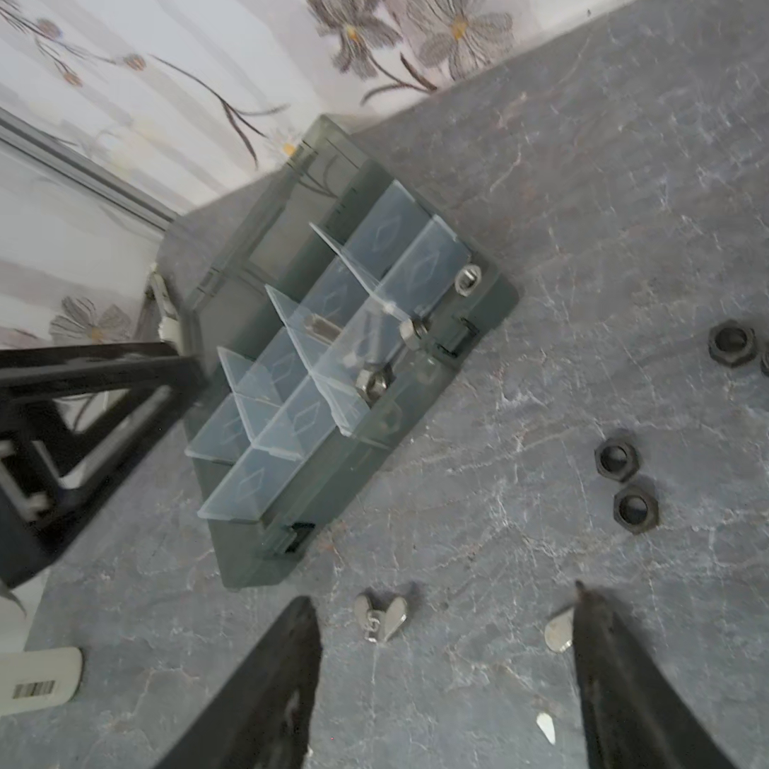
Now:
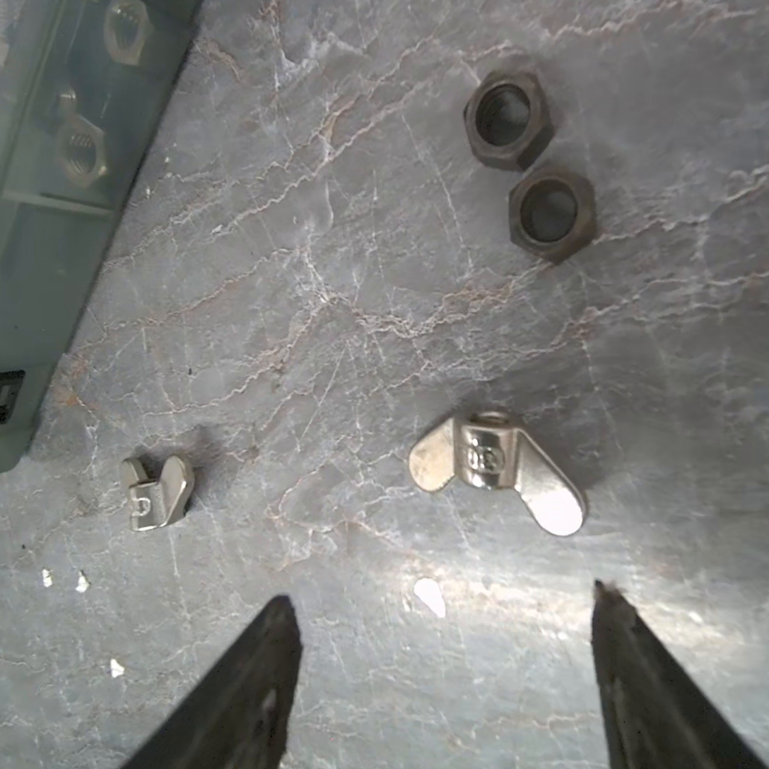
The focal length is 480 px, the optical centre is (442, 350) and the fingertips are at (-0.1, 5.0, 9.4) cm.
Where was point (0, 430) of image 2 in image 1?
[292, 556]
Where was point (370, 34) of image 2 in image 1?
[549, 398]
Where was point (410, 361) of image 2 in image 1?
[551, 570]
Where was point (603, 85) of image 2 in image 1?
[664, 453]
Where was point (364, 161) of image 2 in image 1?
[538, 456]
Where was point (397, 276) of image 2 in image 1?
[549, 521]
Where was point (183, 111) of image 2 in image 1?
[442, 405]
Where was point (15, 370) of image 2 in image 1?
[312, 523]
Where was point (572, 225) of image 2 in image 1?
[645, 517]
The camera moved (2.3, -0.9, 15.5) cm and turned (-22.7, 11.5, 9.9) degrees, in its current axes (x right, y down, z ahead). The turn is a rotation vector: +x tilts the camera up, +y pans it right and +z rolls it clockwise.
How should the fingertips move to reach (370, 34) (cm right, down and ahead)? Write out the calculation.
Match in image 1: (549, 398)
Lens distortion: small, but non-square pixels can throw off triangulation
Estimated depth: about 14.9 cm
Right of the camera: about -2.3 cm
Down from the camera: about -9.2 cm
From the fingertips = (right, down, depth) - fingertips = (-2.3, -9.2, 14.9) - (-0.1, 5.0, 9.4) = (-2.2, -14.2, 5.5) cm
Would the fingertips close on that exact spot? no
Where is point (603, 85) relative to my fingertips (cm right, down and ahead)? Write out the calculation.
Match in image 1: (664, 453)
Lens distortion: small, but non-square pixels can throw off triangulation
Estimated depth: about 12.4 cm
Right of the camera: about 4.1 cm
Down from the camera: about -6.4 cm
From the fingertips = (right, down, depth) - fingertips = (4.1, -6.4, 12.4) - (-0.1, 5.0, 9.4) = (4.2, -11.4, 3.0) cm
Would the fingertips close on that exact spot? no
